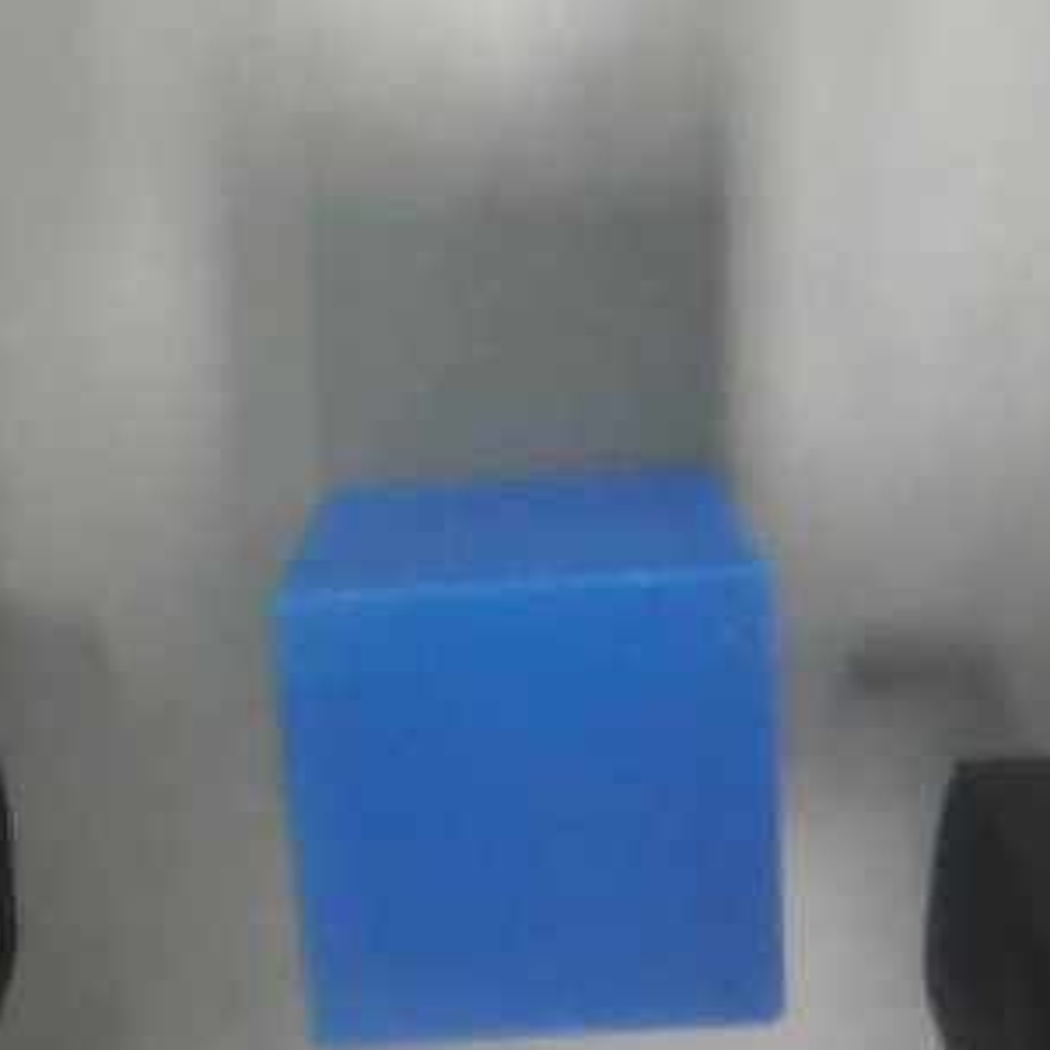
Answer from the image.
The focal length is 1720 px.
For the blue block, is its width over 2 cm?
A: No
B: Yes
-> B
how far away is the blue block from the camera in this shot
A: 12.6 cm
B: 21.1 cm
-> A
